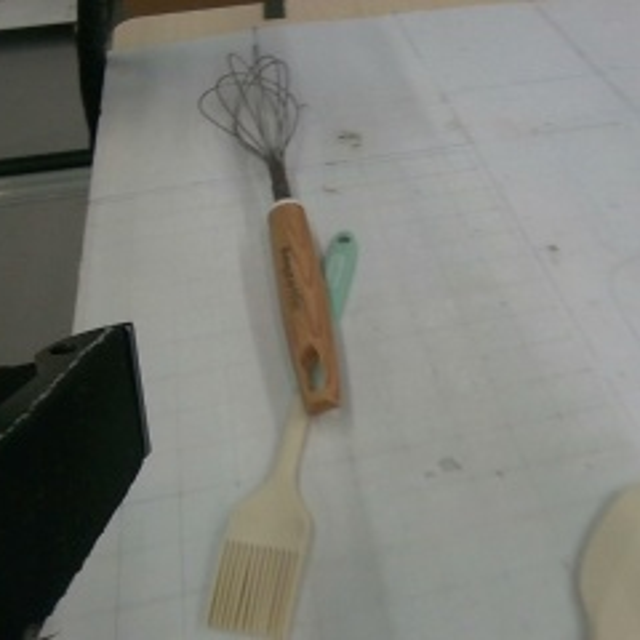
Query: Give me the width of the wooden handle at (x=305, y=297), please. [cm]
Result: About 2.1cm, judging by the image.
